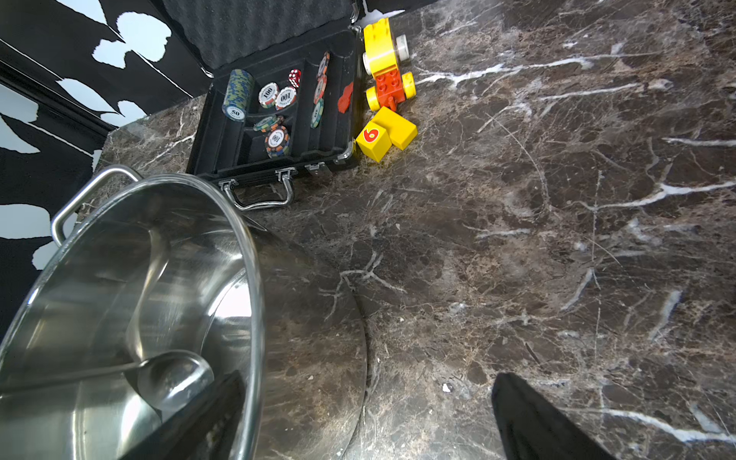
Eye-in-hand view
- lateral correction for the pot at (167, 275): left
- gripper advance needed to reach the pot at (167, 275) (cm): 16.4
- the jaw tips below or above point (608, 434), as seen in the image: above
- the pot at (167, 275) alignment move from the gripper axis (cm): left: 21.2 and down: 7.0
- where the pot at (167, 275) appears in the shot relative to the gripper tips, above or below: above
